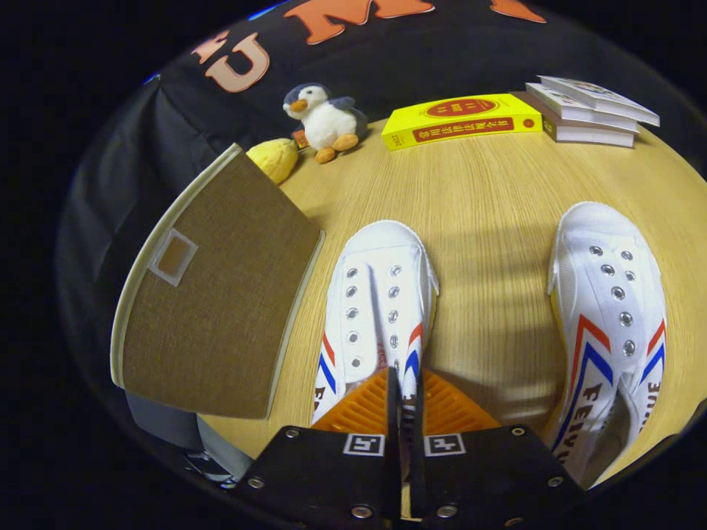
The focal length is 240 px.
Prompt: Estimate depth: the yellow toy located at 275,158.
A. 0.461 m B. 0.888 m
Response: A

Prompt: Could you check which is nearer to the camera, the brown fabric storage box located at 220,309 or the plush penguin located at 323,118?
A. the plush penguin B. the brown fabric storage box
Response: B

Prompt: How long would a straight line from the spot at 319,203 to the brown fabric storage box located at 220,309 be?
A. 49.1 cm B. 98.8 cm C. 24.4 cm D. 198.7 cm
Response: C

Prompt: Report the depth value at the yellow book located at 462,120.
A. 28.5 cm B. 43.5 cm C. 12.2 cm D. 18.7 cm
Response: A

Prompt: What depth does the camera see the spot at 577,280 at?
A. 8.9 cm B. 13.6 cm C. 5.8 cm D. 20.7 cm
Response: A

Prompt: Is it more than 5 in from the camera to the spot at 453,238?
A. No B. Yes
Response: B

